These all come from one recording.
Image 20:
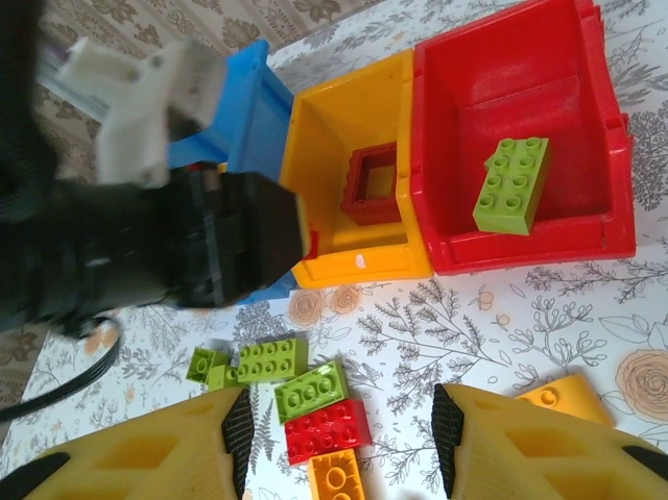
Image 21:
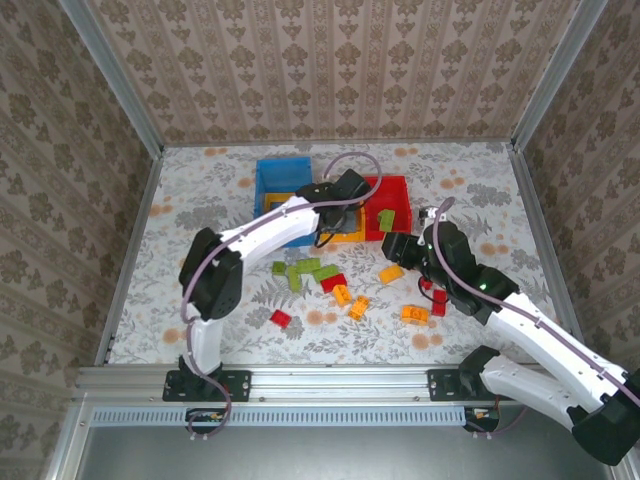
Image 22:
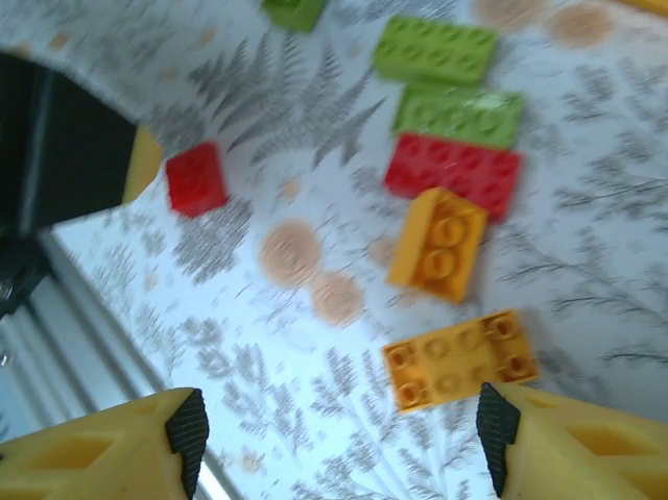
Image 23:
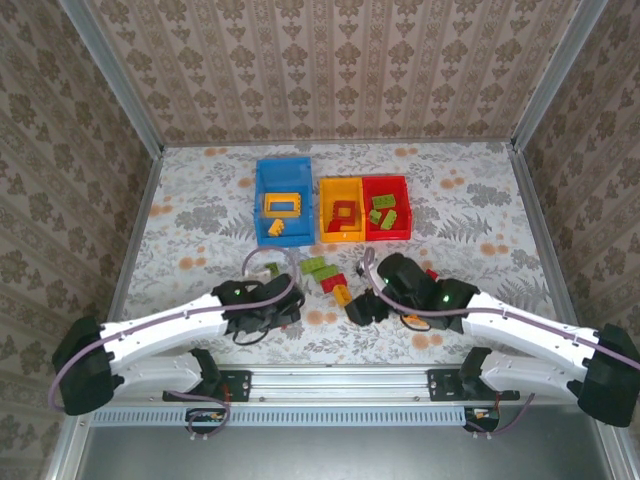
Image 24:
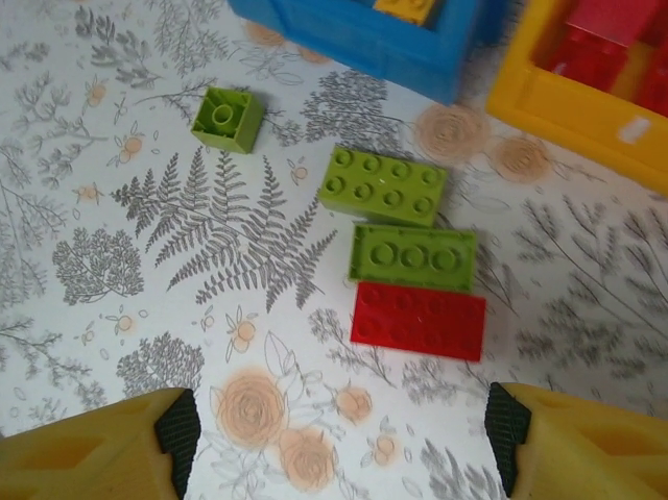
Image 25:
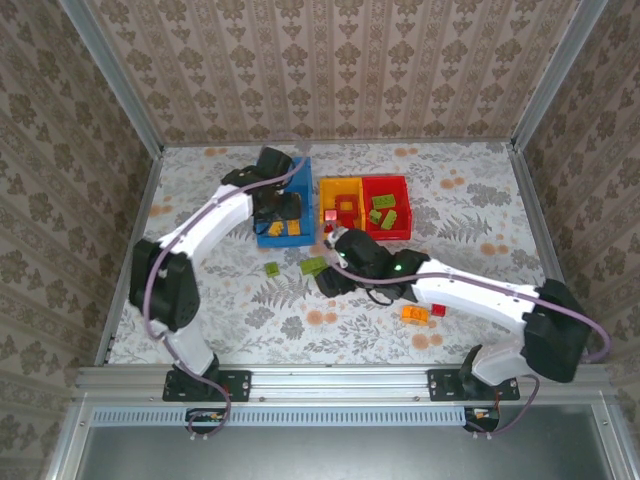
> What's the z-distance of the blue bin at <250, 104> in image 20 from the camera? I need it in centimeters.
Approximately 36.2 centimeters.
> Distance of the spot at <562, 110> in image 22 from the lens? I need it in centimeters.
21.2 centimeters or so.
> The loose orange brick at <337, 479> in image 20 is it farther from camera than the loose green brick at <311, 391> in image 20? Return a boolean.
false
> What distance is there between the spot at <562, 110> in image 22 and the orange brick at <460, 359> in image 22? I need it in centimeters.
Just about 14.2 centimeters.
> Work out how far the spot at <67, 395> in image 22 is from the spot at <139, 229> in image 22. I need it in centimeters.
Close to 12.2 centimeters.
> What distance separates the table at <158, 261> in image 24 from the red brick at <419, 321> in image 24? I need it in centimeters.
That's roughly 16.6 centimeters.
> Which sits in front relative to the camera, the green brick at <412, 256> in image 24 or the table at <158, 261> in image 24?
The green brick, by the look of it.
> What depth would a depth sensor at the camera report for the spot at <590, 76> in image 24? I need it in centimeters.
It's roughly 20.3 centimeters from the lens.
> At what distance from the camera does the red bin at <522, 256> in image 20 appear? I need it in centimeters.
About 26.0 centimeters from the camera.
